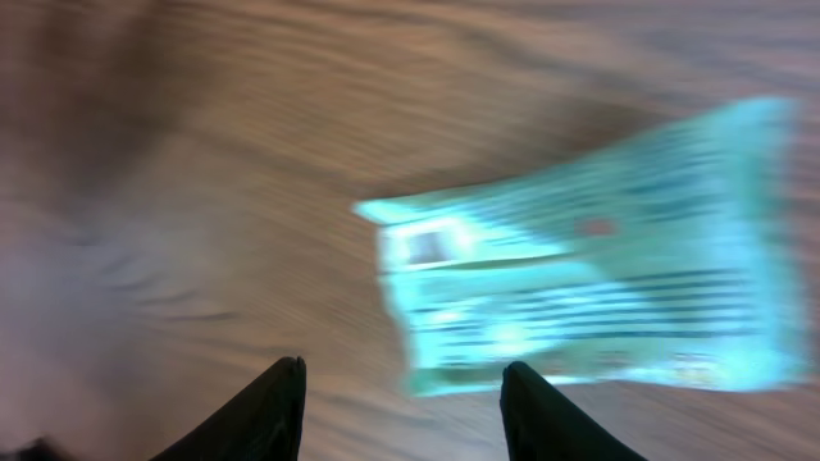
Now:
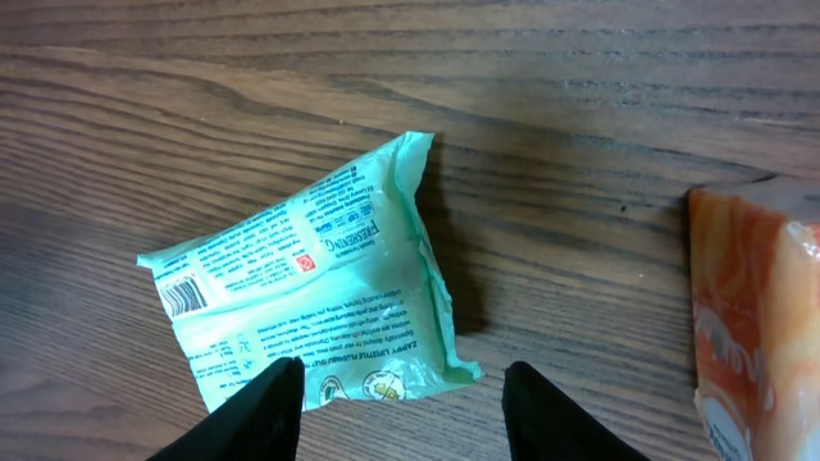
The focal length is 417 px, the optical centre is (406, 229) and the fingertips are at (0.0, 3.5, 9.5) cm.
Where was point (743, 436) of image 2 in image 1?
out of view
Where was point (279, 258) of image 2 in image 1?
[568, 217]
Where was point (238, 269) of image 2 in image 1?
[509, 225]
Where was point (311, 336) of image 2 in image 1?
[592, 305]
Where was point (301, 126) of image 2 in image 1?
[580, 83]
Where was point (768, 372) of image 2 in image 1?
out of view
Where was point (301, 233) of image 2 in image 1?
[606, 194]
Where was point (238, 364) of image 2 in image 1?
[480, 324]
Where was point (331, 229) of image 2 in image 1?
[648, 193]
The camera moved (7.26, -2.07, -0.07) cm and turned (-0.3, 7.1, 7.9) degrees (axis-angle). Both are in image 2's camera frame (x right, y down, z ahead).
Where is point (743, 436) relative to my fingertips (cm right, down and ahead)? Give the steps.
In image 1: out of view, so can't triangulate
Depth ~ 9.1 cm
Right of the camera = (x - centre x) * depth / focal length = (743 - 406) * 9.1 / 417 = 7.4 cm
Down from the camera = (y - centre y) * depth / focal length = (436 - 229) * 9.1 / 417 = 4.5 cm
From the fingertips = (right, down, depth) - fingertips = (7.4, 4.5, 9.1) - (0.0, 3.5, 9.5) = (7.4, 1.0, -0.4) cm
Would closing now pinch that exact spot? no
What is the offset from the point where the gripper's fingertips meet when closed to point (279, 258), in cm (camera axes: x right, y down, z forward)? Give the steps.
In image 1: (568, 217)
Lens distortion: small
Corrected for the turn = (568, 217) rotated by (0.3, -7.1, -7.9) degrees = (508, 197)
Parallax in x = 508 - 279 = 229 px
Pixels from centre = 508 - 406 = 102 px
Depth = (focal length * move right - pixels from centre * move ahead) / parallax = (417 * 7.26 - 102 * (-0.07)) / 229 = (3027.42 - (-7.14)) / 229 = 3034.56 / 229 = 13.3 cm
Right of the camera = (x - centre x) * depth / focal length = (279 - 406) * 13.3 / 417 = -4.1 cm
Down from the camera = (y - centre y) * depth / focal length = (258 - 229) * 13.3 / 417 = 0.9 cm
From the fingertips = (right, down, depth) - fingertips = (-4.1, 0.9, 13.3) - (0.0, 3.5, 9.5) = (-4.1, -2.6, 3.8) cm
Would closing now pinch that exact spot? no
